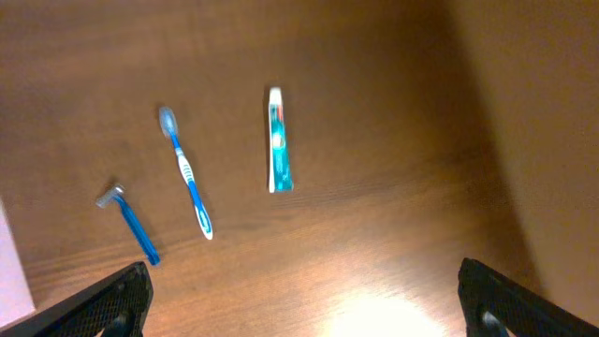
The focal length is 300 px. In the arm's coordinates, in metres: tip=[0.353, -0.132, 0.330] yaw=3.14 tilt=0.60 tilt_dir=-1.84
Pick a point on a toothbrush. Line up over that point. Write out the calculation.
Toothbrush: at (167, 116)
Going straight down, the gripper lands at: (255, 227)
Offset right in the image ≈ -0.122 m
Offset up in the image ≈ 0.147 m
Image right, in the arm's axes = (cos(yaw), sin(yaw)) = (cos(3.14), sin(3.14)) = (-1.000, 0.002)
Image up, in the arm's axes = (-sin(yaw), cos(yaw)) = (-0.002, -1.000)
Move = offset right × image right + offset up × image up = -0.122 × (-1.000, 0.002) + 0.147 × (-0.002, -1.000) = (0.122, -0.147) m
Goal = tip + move = (0.353, -0.132) + (0.122, -0.147) = (0.475, -0.279) m
Length of the move = √(0.122² + (-0.147)²) = 0.191 m
Already lined up (within 0.02 m)? 0.191 ≥ 0.02, so no
